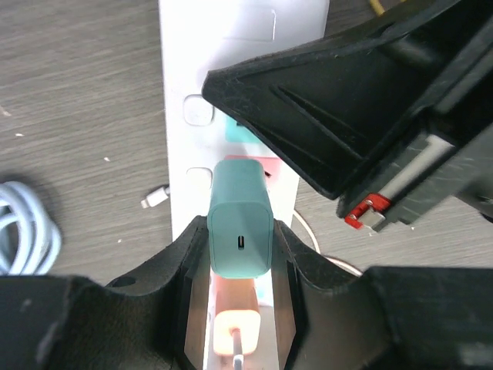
gripper aperture needed for the teal charger seen at column 240, row 217?
approx. 1.0 in
Roughly how long would you say the teal charger seen at column 240, row 217 is?
approx. 2.3 in
What's the z-distance of the teal charger seen at column 240, row 217 from the camera?
approx. 4.8 in
